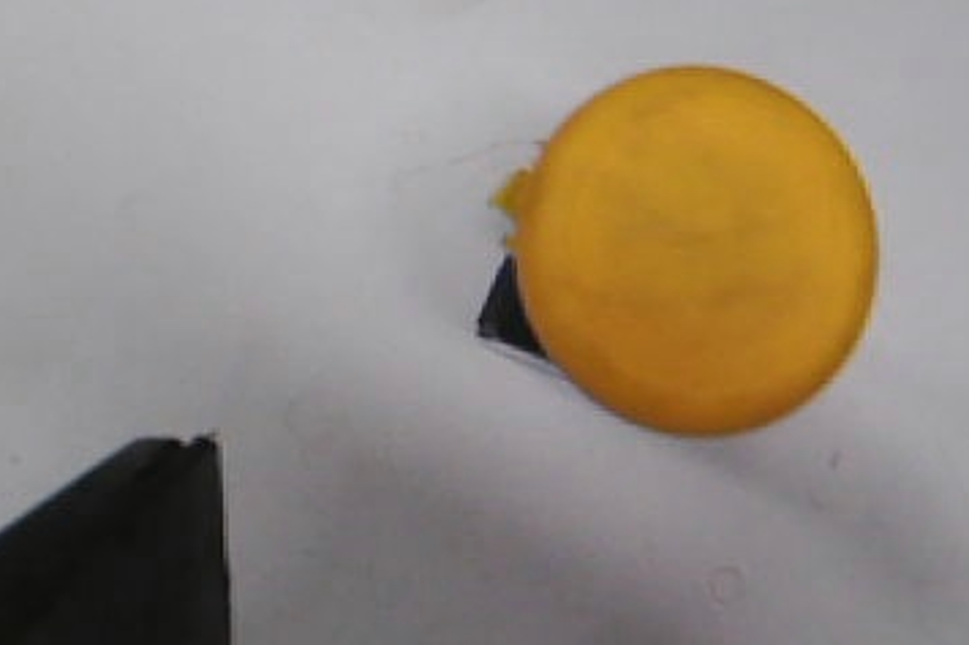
Let's figure out how wide the yellow button is. Measure in cm.
Answer: 3.9 centimeters
How far does the yellow button lie from the point of view of this shot, in cm?
Answer: 13.9 centimeters
